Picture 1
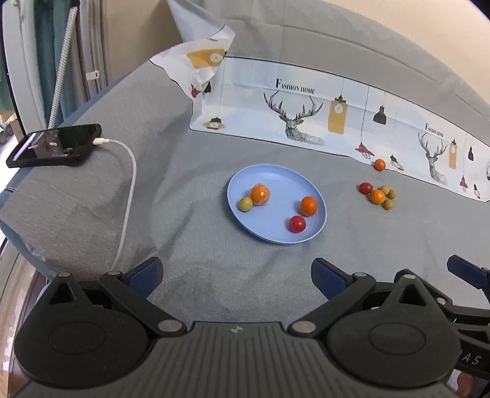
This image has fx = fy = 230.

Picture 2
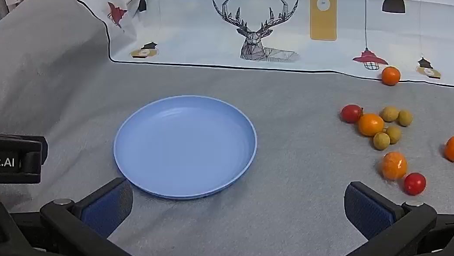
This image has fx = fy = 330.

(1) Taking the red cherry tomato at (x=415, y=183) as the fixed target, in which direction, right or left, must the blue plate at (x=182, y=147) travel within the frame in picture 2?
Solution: Right
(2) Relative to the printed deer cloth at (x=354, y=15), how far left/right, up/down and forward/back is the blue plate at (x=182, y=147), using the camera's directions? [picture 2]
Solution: Left 33.7 cm; down 26.0 cm; back 22.5 cm
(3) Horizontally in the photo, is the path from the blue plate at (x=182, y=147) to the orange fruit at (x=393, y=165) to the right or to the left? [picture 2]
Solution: Right
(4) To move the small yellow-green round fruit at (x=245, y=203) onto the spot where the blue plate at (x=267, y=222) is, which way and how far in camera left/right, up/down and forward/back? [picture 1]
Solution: Right 4.1 cm; down 3.3 cm; forward 0.5 cm
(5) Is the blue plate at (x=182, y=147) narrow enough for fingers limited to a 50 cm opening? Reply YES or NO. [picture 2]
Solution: YES
